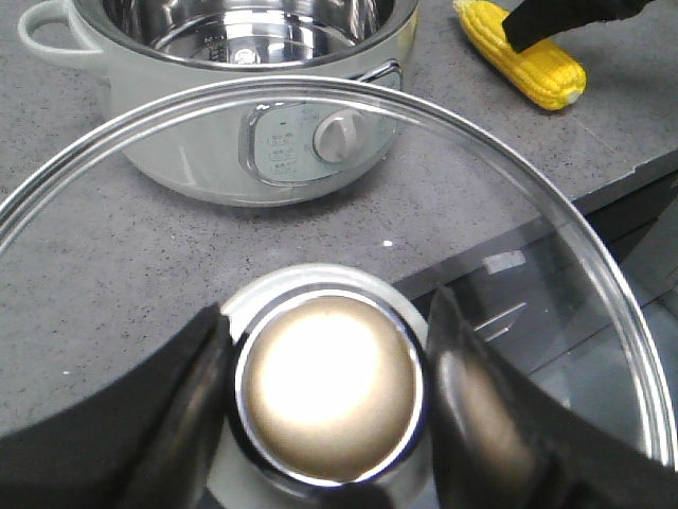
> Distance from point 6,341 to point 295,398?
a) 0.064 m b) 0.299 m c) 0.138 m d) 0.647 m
b
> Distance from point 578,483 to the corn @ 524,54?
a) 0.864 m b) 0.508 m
b
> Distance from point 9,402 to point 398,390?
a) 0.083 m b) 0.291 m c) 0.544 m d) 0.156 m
b
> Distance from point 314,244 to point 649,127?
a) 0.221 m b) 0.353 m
b
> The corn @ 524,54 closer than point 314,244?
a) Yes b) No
b
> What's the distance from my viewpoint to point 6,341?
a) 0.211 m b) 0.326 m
b
